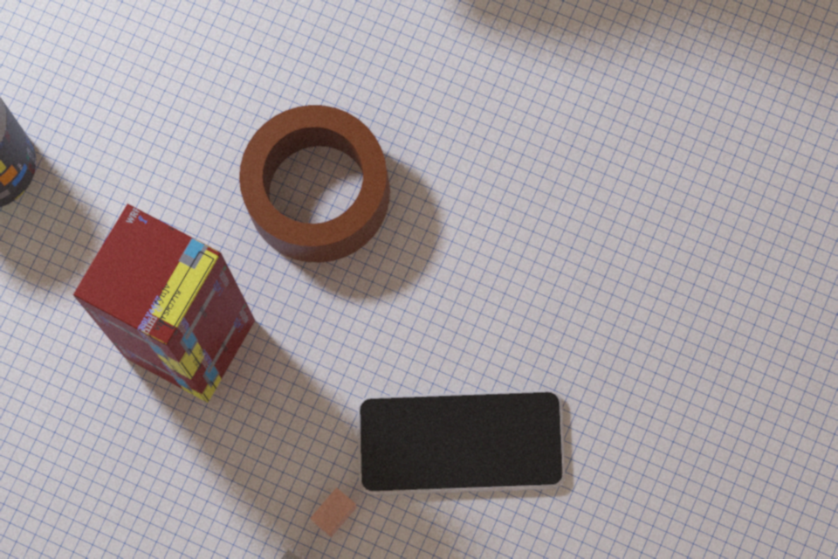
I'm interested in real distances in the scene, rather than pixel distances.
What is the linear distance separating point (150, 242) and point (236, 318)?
146 millimetres

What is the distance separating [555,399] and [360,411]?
0.147 metres

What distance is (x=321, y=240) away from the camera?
161.5cm

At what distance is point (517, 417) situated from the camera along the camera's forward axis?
161.5cm

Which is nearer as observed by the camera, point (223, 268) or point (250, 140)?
point (223, 268)

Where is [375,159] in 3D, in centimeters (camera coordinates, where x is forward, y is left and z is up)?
(162.9, 3.3, 9.0)

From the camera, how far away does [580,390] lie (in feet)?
5.337

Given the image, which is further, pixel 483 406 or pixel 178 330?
pixel 483 406

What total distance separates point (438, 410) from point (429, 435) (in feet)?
0.067

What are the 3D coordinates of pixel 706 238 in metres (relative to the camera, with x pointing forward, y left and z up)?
(1.652, -0.220, 0.031)

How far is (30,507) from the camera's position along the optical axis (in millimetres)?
1623

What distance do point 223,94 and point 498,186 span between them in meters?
0.229

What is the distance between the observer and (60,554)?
5.293ft

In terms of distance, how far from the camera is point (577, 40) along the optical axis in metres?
1.696

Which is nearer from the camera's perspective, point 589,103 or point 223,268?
point 223,268

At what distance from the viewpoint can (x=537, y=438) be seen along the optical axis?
5.284 ft

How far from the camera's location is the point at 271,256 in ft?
5.457
